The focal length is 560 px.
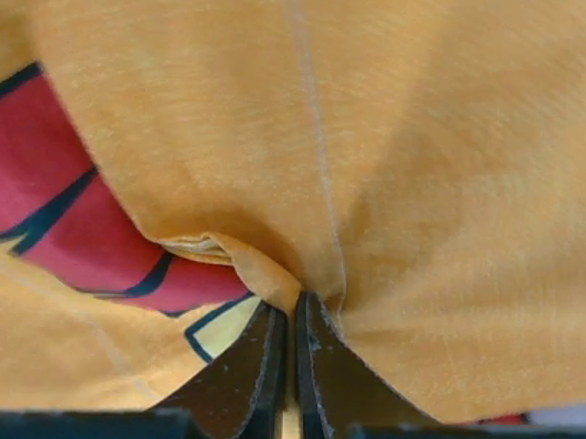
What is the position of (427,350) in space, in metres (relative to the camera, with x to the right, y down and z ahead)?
(0.035, 0.034, 0.145)

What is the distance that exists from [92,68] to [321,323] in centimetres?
6.9

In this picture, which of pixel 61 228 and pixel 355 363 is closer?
pixel 355 363

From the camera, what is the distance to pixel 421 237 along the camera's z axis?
4.95 inches

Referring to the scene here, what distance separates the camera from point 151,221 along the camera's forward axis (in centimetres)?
12.9

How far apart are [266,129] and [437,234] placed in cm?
4.4

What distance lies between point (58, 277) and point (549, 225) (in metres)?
0.12

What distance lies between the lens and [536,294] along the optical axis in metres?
0.13

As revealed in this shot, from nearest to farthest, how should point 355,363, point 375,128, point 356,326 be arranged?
point 355,363 < point 375,128 < point 356,326

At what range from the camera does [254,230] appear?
128 mm

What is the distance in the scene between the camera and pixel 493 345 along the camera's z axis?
14.2 centimetres

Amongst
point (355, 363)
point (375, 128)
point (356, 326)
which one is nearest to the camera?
point (355, 363)

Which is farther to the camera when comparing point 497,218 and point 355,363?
point 497,218

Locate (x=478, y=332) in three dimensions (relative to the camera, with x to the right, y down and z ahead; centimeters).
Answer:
(4.7, 2.8, 14.0)

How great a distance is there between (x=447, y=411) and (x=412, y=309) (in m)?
0.04

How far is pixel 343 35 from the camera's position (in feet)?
0.35

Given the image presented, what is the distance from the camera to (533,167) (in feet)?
0.38

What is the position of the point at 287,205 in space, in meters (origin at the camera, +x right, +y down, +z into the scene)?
(-0.001, -0.003, 0.125)

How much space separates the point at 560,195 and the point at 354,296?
2.03 inches

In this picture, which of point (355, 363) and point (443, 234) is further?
point (443, 234)

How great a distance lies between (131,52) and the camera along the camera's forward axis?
0.11 metres

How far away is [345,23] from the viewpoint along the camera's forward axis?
0.11m

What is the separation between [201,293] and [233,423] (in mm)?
72
